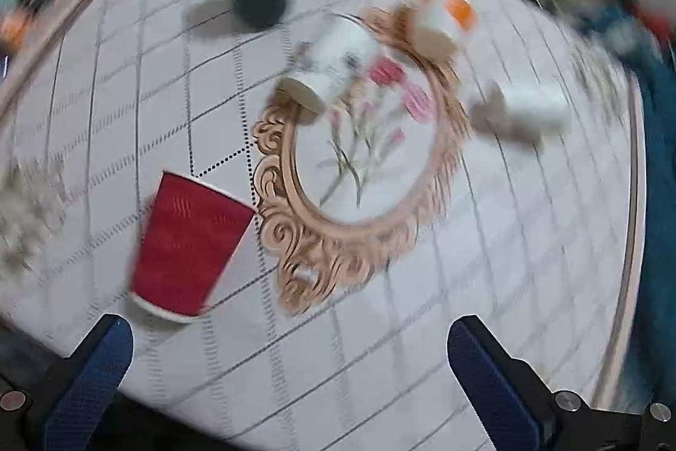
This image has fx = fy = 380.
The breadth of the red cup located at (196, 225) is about 73 mm.
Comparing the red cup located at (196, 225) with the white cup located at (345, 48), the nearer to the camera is the red cup.
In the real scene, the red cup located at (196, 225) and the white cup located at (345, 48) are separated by 214 mm, point to point.
